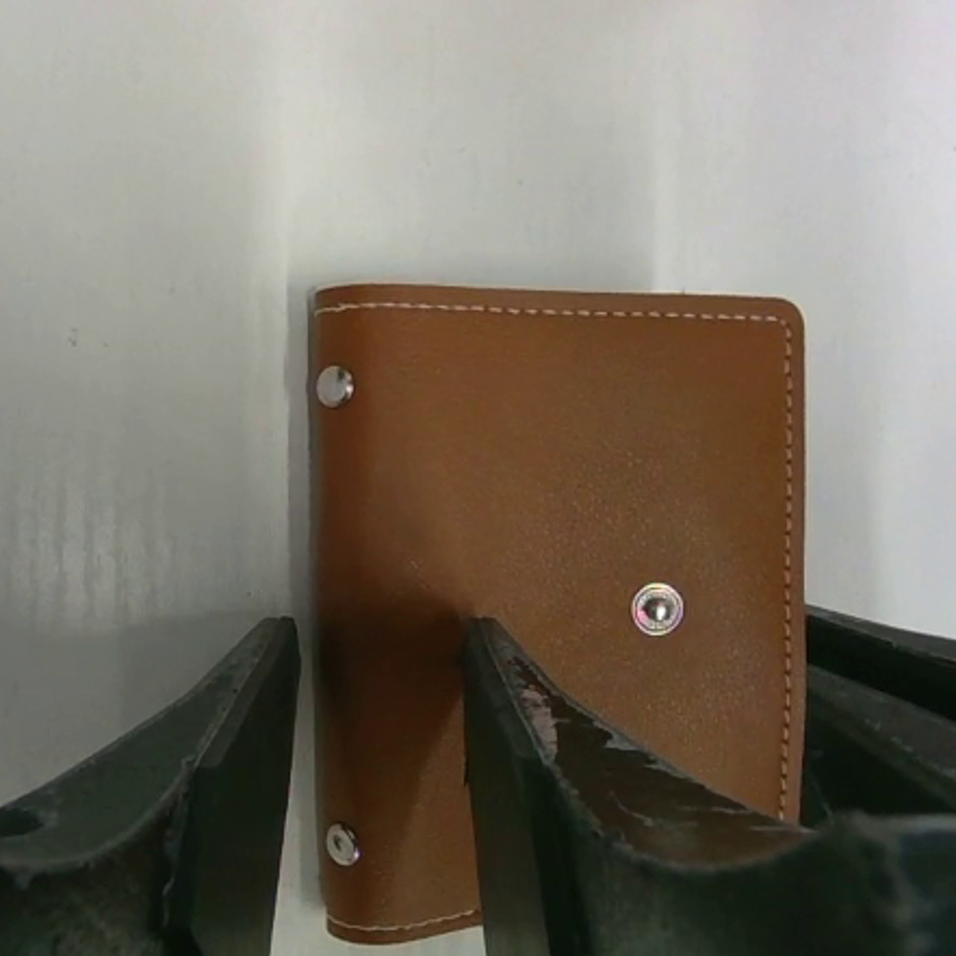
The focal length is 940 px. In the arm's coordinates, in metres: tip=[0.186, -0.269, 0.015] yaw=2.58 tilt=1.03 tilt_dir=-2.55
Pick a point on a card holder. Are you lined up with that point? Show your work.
Card holder: pixel (560, 475)
Where the gripper would land if lowered straight down: (375, 640)
Gap right in the image: about 0.027 m
Gap up in the image: about 0.026 m
Image right, in the arm's axes = (cos(yaw), sin(yaw)) = (cos(2.58), sin(2.58)) = (-0.846, 0.533)
Image up, in the arm's axes = (-sin(yaw), cos(yaw)) = (-0.533, -0.846)
Move = gap right * image right + gap up * image up = 0.027 * (-0.846, 0.533) + 0.026 * (-0.533, -0.846) = (-0.037, -0.008) m
Target = tip + move = (0.186, -0.269) + (-0.037, -0.008) = (0.149, -0.277) m
Length of the move = sqrt((-0.037)^2 + (-0.008)^2) = 0.038 m
Lined up (within 0.02 m)? 0.038 >= 0.02, so no
